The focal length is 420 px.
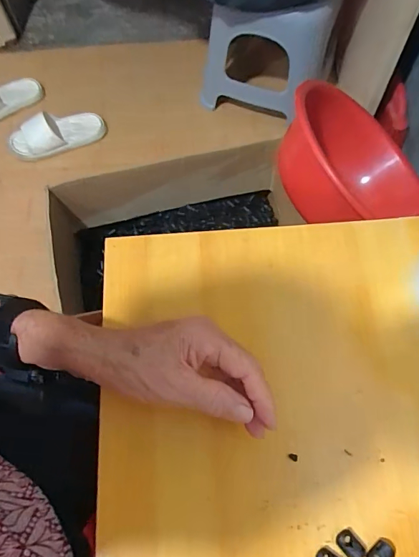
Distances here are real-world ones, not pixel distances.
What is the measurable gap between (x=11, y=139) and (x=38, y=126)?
0.285ft

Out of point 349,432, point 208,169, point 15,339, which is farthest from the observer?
point 208,169

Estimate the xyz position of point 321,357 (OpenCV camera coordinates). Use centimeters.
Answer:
(10.0, 7.1, 38.2)

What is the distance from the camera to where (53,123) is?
105.3cm

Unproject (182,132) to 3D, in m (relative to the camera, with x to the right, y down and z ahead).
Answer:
(-0.074, -0.396, 1.147)

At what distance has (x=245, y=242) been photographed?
0.426 m

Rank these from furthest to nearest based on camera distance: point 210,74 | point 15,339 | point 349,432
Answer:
point 210,74 → point 349,432 → point 15,339

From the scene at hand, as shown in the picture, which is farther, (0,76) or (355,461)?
(0,76)

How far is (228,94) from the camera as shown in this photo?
1088 mm

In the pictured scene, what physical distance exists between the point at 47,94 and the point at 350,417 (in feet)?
3.991

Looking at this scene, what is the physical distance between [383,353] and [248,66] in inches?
40.43

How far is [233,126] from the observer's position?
44.35 inches

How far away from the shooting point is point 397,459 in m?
0.346

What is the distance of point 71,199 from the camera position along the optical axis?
2.697 feet

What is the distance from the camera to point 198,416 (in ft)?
1.169

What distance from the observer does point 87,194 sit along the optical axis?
82.8 centimetres

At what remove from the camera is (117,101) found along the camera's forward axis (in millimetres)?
1187

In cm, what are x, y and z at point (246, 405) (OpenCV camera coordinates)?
(2.6, 8.9, 29.7)

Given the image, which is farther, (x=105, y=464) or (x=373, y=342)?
(x=373, y=342)

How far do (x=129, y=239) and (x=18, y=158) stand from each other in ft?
2.612

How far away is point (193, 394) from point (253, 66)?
1.116m

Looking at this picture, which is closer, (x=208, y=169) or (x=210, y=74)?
(x=208, y=169)

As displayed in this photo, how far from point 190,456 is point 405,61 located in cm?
98.2
